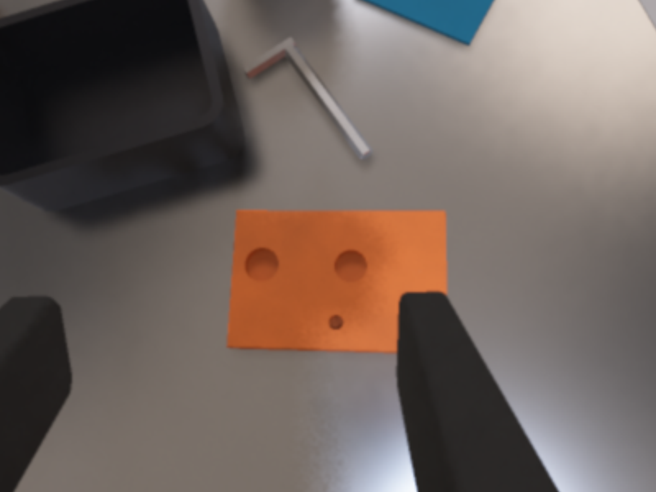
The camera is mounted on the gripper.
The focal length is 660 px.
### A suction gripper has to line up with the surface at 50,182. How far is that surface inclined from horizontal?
90°

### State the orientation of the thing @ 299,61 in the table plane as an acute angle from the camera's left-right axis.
57°

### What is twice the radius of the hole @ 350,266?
1.7 cm

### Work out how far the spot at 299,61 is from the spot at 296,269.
12.5 cm

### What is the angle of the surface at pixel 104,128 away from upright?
90°

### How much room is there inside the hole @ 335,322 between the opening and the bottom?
0.7 cm

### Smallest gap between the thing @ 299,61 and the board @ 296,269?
3.2 cm

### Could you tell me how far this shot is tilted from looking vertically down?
13°

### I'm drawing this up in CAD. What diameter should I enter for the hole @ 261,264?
1.8 cm

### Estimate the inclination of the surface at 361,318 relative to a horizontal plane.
0°

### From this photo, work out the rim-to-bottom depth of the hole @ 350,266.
0.6 cm

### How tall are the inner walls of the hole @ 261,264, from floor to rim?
0.7 cm

